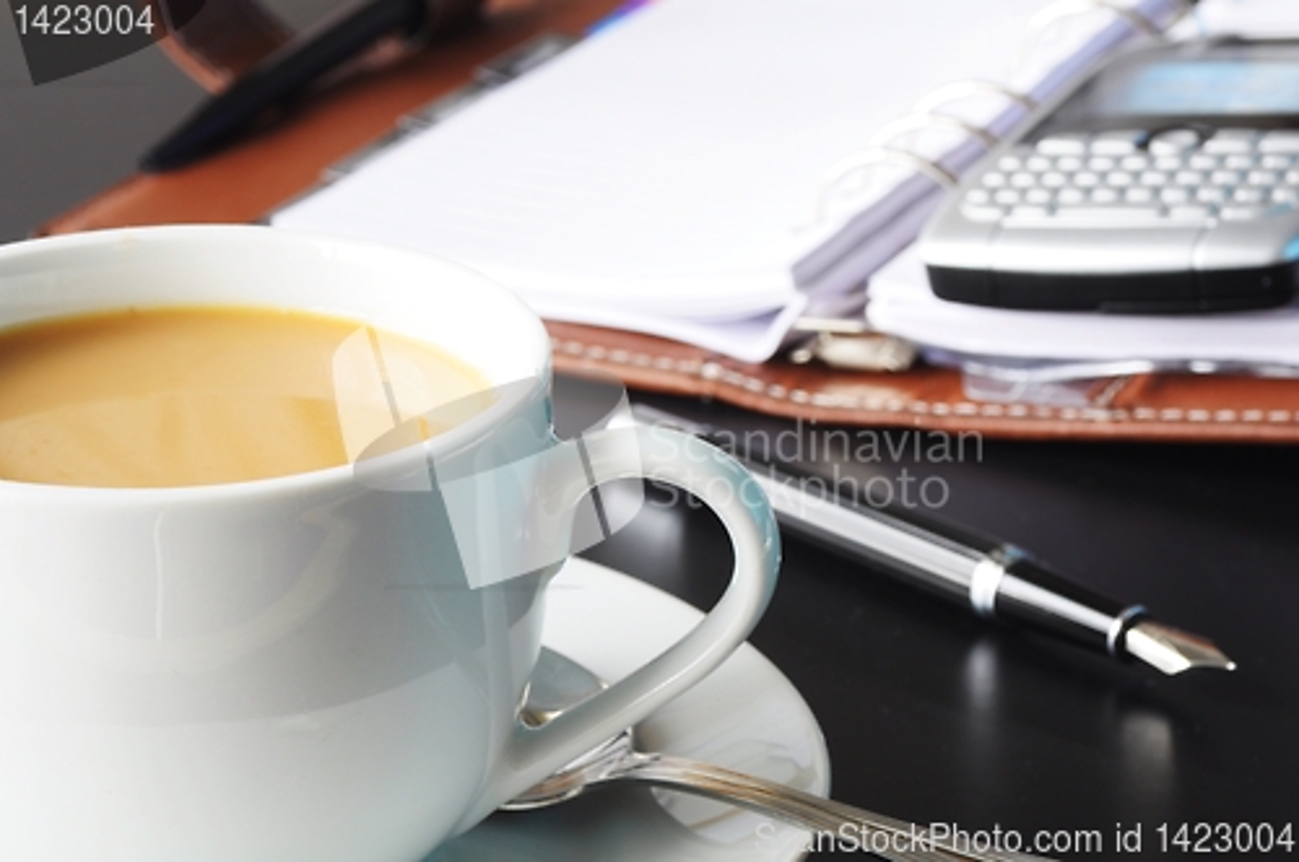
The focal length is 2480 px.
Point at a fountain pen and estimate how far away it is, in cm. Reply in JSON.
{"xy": [959, 562], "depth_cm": 41.3}
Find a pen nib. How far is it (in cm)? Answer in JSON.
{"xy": [1172, 650], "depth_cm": 38.9}
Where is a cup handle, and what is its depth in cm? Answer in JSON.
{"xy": [702, 637], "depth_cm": 34.9}
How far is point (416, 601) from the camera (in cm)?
32.6
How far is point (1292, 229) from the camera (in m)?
0.46
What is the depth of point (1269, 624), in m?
0.41
